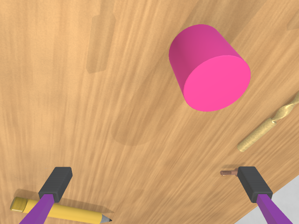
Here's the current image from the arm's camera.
Of the marker at column 60, row 211 and the cylinder at column 208, row 69, which one is farther from the camera?
=> marker
Measure the straight-line distance from the bolt at column 229, row 172 to the cylinder at column 208, row 69. Report lengths in m. No need to be exact.
=> 0.17
From the camera, how far is the bolt at column 229, row 172? Report lengths in m. No need to be exact.
=> 0.24
How far off is the marker at column 60, row 211 from the spot at pixel column 277, row 98? Report lengths in m. No need to be exact.
=> 0.24
